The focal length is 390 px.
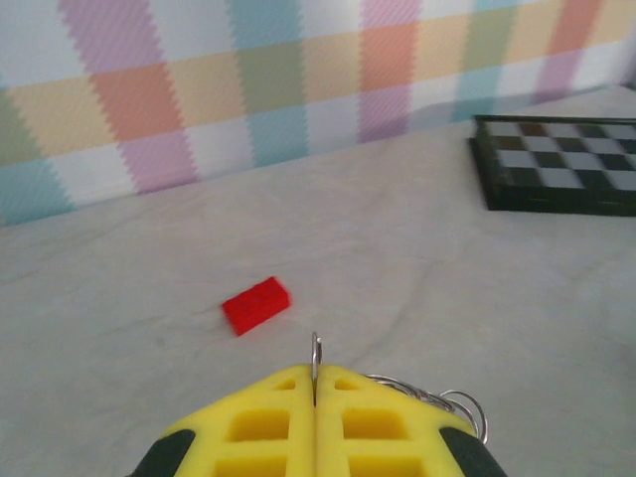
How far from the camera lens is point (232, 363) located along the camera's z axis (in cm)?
35.9

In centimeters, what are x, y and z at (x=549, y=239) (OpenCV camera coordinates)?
(27.8, 0.0, 45.4)

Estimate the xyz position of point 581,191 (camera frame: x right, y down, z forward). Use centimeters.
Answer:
(32.0, -5.8, 45.9)

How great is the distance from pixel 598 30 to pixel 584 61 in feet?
0.165

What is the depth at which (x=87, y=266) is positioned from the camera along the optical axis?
0.456m

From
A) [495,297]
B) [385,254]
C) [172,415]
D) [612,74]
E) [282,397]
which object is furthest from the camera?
[612,74]

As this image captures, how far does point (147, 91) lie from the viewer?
19.04 inches

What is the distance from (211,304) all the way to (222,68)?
301 millimetres

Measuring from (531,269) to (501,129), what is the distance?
0.242 m

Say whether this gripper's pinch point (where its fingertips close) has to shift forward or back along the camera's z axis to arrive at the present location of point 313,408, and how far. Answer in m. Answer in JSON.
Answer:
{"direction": "back", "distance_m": 0.022}

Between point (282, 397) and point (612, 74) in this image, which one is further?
point (612, 74)

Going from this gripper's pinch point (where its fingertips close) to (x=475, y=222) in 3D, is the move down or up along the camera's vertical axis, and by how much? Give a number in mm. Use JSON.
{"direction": "up", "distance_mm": 57}

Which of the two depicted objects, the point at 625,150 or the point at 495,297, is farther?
the point at 625,150

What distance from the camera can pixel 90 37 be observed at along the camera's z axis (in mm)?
429

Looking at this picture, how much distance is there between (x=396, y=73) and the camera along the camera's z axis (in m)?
0.588

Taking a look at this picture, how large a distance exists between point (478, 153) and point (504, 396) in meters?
0.345

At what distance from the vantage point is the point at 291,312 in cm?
39.7

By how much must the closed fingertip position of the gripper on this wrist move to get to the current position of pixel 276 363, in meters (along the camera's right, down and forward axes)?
(-0.033, 0.078, 0.264)

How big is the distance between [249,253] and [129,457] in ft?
0.757

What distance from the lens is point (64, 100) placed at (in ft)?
1.502

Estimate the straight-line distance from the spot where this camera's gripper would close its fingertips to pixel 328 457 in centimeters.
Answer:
3.5

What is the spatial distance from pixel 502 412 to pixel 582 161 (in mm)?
358

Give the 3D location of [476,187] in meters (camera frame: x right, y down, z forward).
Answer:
(0.225, -0.072, 0.534)

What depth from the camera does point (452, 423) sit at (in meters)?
0.065

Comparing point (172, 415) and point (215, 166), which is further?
point (215, 166)

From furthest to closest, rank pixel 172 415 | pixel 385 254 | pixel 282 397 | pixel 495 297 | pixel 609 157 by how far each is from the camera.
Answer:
pixel 609 157
pixel 385 254
pixel 495 297
pixel 172 415
pixel 282 397

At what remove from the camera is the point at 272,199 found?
533 millimetres
